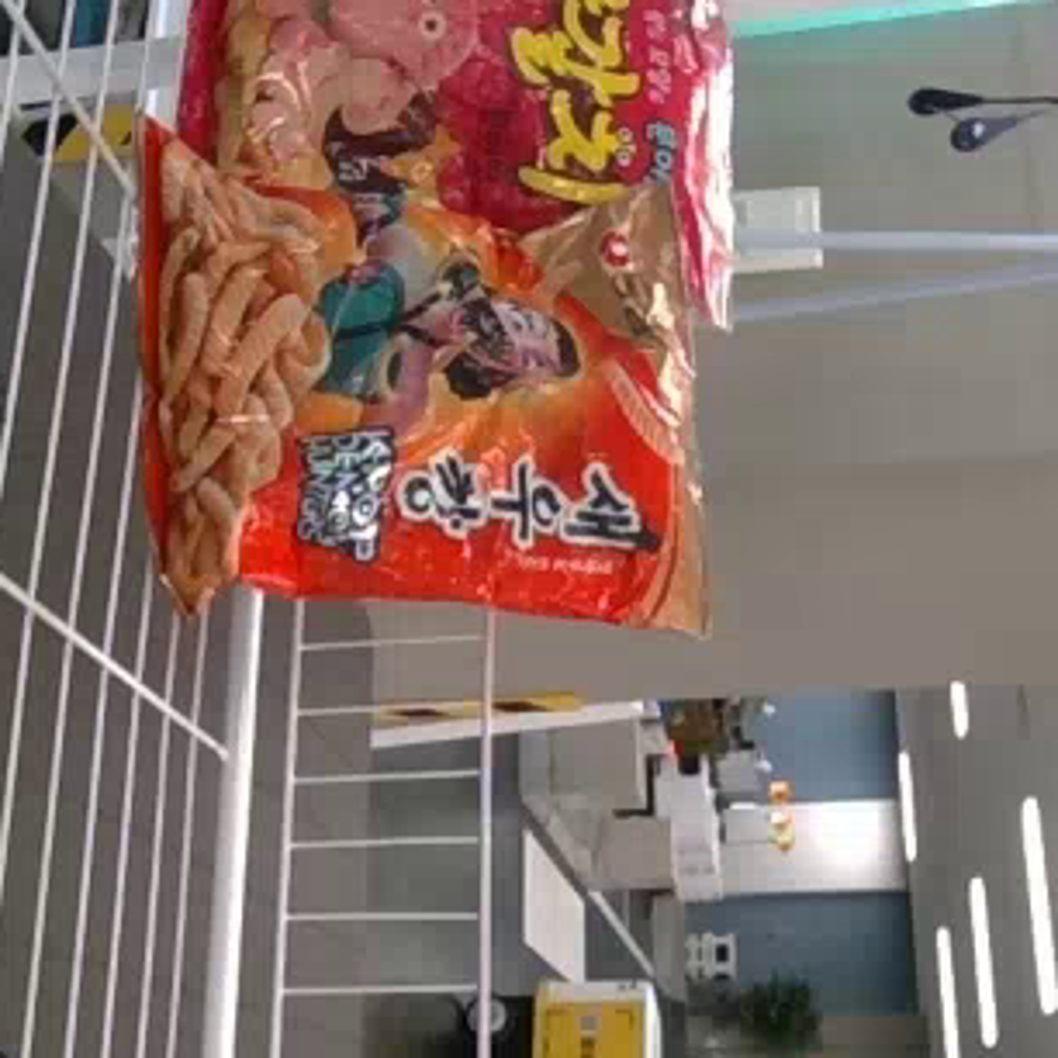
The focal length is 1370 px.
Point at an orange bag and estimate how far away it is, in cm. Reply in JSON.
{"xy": [451, 430], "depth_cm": 47.3}
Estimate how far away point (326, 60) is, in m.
0.50
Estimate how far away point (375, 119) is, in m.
0.50
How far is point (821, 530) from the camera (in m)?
1.76
